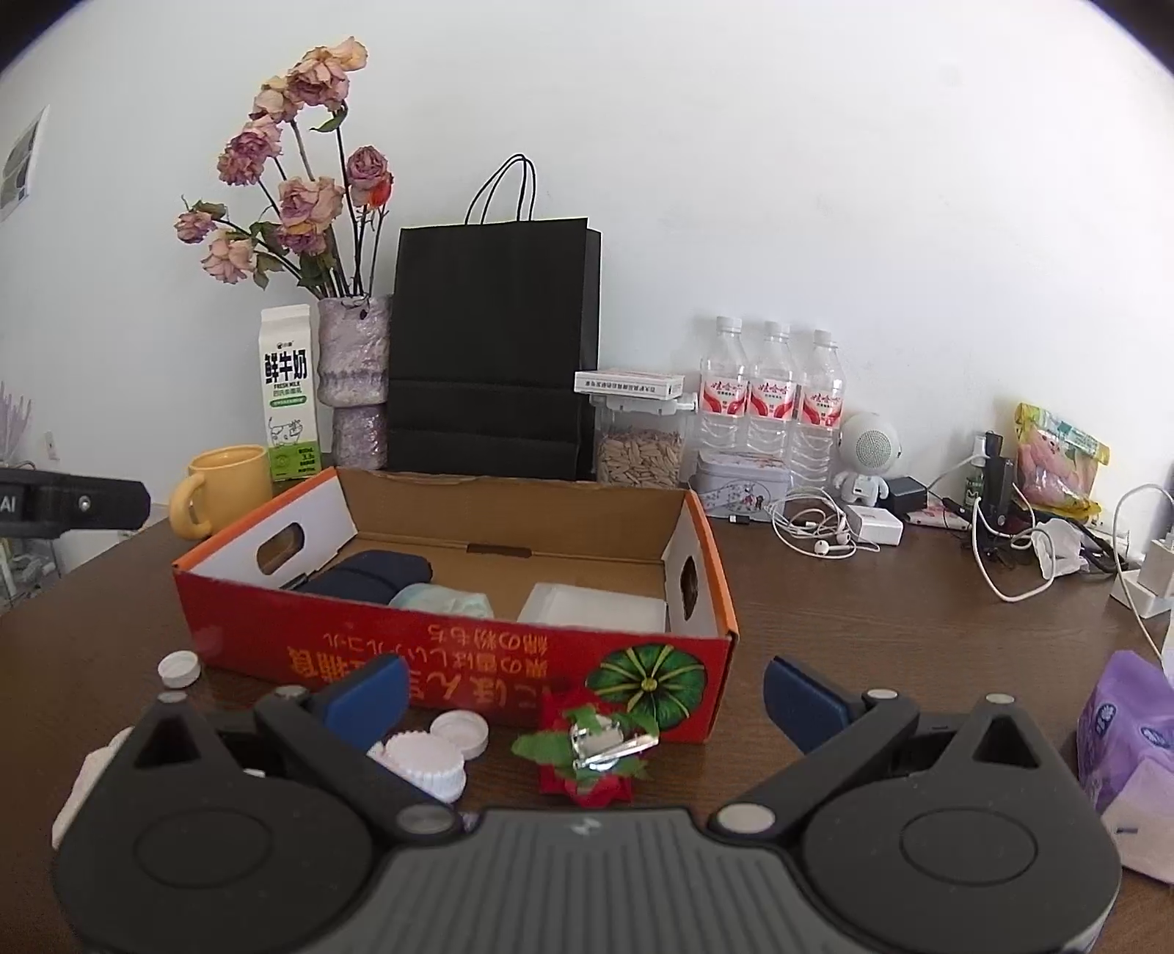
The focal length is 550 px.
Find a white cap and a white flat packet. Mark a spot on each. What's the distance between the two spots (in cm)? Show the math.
White cap: pixel (180, 668), depth ≈ 26.6 cm
White flat packet: pixel (595, 610), depth ≈ 31.8 cm
Difference in the image plane ≈ 26.5 cm
Depth difference = 31.8 - 26.6 = 5.2 cm
Distance = √(difference in the image plane² + depth difference²) = √(26.5² + 5.2²) = 27.0 cm
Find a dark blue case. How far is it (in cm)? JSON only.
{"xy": [367, 577], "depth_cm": 35.5}
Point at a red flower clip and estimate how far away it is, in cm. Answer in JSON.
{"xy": [591, 753], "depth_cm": 22.6}
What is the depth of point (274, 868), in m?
0.042
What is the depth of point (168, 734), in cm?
6.5
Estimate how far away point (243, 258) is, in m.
0.520
